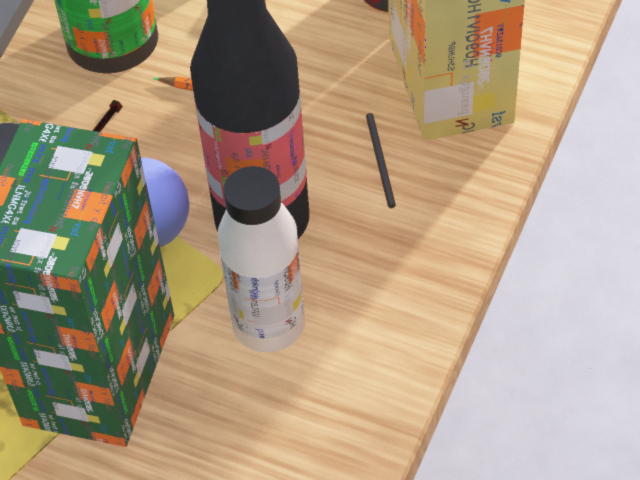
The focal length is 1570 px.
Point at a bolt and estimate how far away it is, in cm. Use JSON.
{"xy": [108, 115], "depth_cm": 103.3}
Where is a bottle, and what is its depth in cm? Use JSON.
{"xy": [260, 262], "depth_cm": 85.3}
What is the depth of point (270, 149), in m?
0.891
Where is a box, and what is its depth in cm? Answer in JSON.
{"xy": [79, 281], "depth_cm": 75.9}
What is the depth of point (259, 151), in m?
0.889
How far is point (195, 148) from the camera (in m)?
1.020
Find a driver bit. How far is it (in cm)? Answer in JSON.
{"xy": [380, 160], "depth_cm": 100.2}
